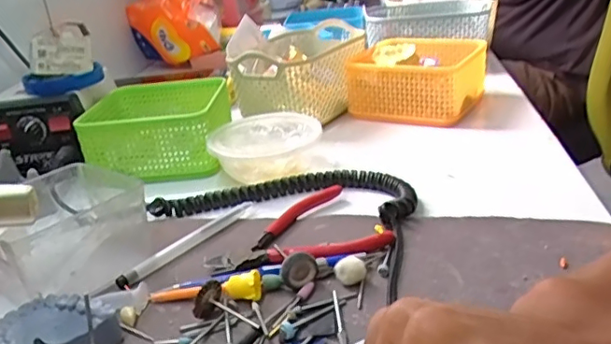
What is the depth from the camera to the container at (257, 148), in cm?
53.5
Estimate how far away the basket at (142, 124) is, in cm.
58.7
